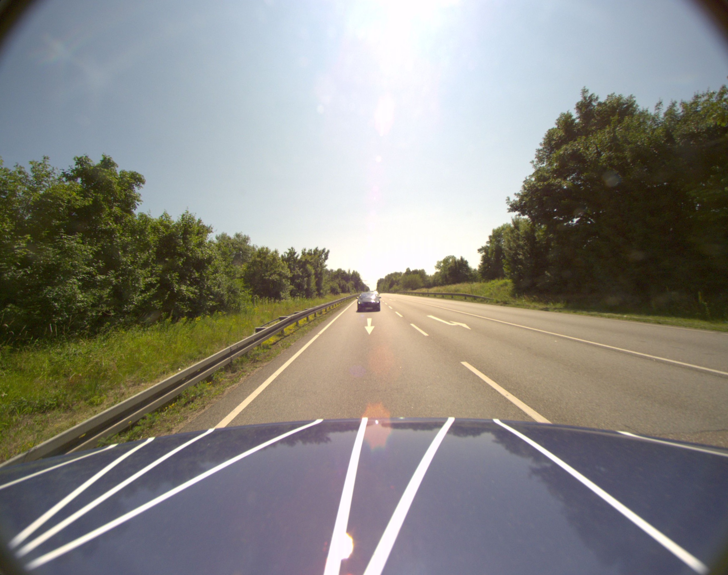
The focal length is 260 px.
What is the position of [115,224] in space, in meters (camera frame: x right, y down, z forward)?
(-7.54, -1.98, 7.71)

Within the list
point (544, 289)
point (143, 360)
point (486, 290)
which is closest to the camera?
point (143, 360)

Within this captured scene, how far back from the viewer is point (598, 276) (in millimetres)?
15357

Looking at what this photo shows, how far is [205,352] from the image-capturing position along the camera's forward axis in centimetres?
793

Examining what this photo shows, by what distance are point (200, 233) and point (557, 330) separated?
15340 mm

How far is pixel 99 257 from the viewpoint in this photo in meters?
6.78

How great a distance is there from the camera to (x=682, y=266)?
11224 mm

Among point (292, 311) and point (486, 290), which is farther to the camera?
point (486, 290)

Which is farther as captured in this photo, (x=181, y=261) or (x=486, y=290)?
(x=486, y=290)

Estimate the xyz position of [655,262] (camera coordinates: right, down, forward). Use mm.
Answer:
(13746, -1296, 12116)

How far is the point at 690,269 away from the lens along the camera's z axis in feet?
35.5

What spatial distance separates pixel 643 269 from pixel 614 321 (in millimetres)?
4988

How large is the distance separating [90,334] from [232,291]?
20.1 ft

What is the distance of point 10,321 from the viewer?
4.72 m

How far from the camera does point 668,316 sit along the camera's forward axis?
33.8 ft

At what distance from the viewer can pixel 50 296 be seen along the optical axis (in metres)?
5.19

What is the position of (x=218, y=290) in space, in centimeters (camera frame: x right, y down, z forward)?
(-703, 1, 1221)

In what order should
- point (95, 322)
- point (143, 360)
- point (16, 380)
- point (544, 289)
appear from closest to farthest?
point (16, 380), point (143, 360), point (95, 322), point (544, 289)

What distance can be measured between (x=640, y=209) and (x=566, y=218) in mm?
6297

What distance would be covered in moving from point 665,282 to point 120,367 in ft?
66.9

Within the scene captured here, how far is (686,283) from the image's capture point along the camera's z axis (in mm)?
11106

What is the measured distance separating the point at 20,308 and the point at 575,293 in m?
24.0

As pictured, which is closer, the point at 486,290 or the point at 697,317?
the point at 697,317
